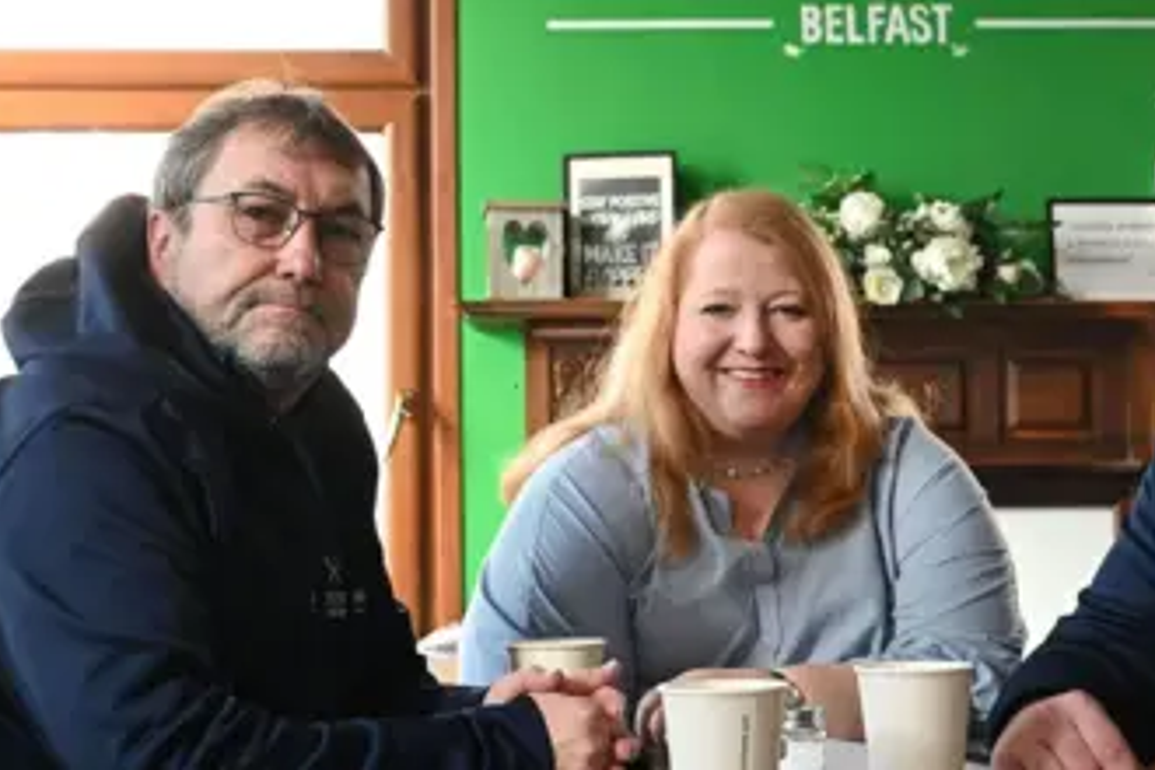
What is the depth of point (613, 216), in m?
4.336
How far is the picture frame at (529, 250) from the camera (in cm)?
428.5
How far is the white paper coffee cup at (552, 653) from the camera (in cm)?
159.0
